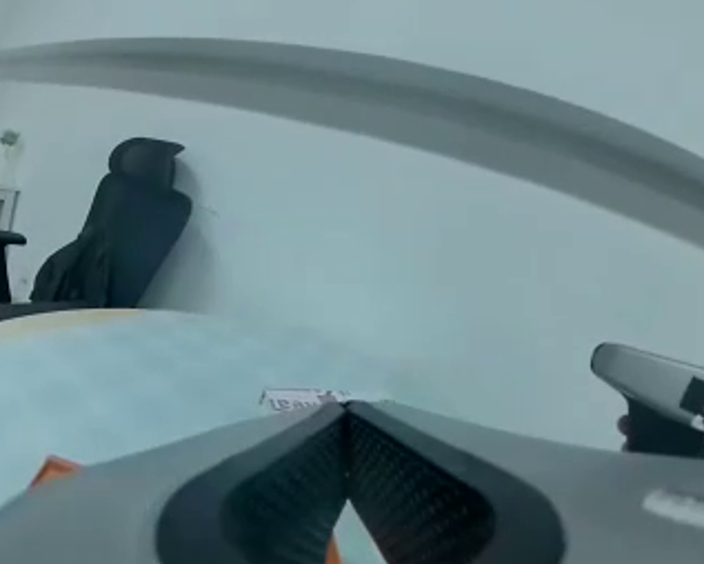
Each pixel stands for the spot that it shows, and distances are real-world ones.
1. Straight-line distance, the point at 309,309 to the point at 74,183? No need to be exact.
approximately 121cm
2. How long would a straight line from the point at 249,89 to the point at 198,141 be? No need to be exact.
approximately 24cm
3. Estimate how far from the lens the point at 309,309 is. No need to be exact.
approximately 95cm
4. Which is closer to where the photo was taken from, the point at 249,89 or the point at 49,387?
the point at 49,387
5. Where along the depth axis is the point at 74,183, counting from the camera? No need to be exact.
approximately 115cm
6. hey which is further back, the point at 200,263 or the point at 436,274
the point at 200,263
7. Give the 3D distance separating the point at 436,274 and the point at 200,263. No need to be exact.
approximately 72cm
